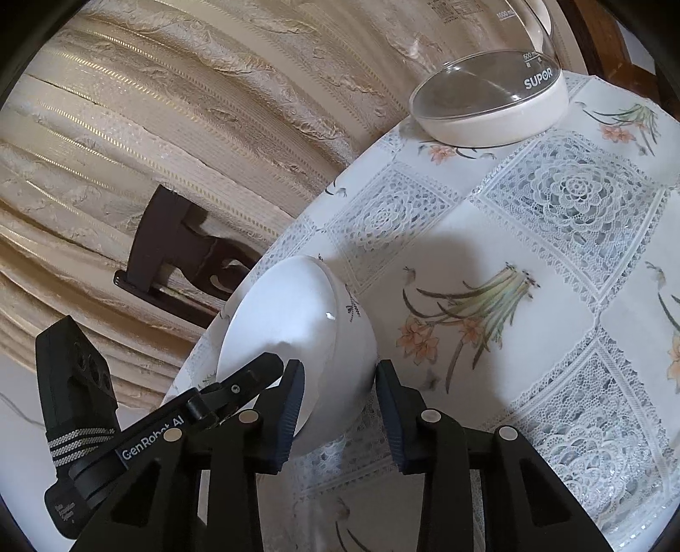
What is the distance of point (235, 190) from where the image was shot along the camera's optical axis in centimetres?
37.4

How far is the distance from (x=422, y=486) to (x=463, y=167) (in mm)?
193

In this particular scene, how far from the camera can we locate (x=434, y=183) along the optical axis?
6.50 inches

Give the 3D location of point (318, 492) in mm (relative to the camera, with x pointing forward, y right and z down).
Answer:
(128, -14, 118)

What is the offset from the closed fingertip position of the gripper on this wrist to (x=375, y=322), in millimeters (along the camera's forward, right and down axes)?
(26, 18, -22)

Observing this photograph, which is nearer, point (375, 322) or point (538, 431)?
point (538, 431)

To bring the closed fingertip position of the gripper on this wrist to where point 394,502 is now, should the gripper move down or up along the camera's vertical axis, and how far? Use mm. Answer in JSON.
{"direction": "down", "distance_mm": 63}

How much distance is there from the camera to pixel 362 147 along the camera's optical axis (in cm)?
44.1

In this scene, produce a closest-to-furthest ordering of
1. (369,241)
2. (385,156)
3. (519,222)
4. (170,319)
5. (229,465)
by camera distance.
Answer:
(229,465), (519,222), (369,241), (385,156), (170,319)

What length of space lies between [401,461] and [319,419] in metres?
0.040

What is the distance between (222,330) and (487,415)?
0.302 metres

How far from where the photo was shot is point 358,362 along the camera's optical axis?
0.333 ft

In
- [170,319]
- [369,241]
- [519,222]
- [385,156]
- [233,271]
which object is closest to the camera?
[519,222]

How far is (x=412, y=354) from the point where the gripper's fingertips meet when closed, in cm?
3.6

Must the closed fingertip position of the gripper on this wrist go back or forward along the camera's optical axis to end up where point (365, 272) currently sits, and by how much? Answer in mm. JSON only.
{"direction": "forward", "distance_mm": 49}

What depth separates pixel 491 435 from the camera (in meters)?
0.068

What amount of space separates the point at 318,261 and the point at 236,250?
48.7cm

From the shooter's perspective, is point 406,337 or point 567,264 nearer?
point 567,264

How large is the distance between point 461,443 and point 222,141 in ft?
1.393

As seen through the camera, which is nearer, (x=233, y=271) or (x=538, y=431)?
(x=538, y=431)

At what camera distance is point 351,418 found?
11.0cm

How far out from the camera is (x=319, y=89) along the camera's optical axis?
36.8 centimetres

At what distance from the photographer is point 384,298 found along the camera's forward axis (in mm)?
158

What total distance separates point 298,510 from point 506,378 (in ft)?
0.490

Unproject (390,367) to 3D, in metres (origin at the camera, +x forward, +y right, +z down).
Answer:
(0.108, 0.021, 0.029)

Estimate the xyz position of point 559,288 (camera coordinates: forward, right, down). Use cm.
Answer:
(8.7, 9.7, -0.5)

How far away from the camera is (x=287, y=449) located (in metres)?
0.074
